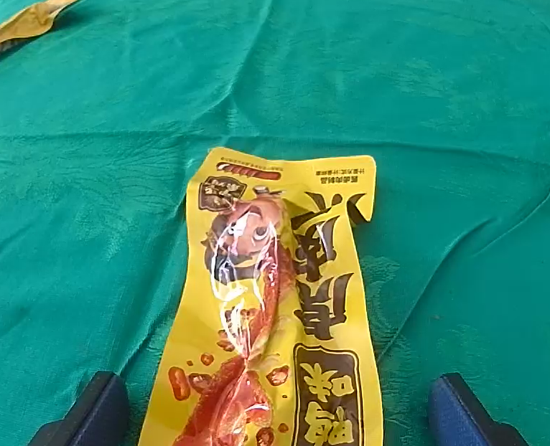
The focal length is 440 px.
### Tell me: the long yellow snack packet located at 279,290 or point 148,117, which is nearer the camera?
the long yellow snack packet located at 279,290

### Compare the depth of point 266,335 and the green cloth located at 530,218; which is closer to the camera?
point 266,335

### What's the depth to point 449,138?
19.2 centimetres

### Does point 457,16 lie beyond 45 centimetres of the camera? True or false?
false

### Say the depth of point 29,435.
10.3 centimetres

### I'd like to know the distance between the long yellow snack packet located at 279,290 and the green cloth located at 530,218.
11.0 centimetres

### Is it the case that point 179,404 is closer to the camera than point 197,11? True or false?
true

